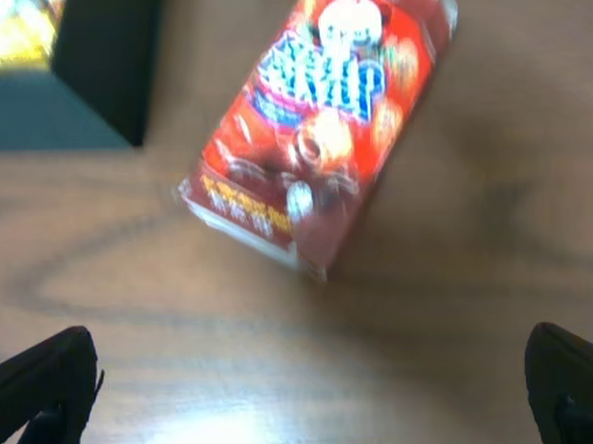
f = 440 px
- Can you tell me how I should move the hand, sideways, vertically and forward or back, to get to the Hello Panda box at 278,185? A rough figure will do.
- left by 11 millimetres, up by 1 millimetre and forward by 95 millimetres
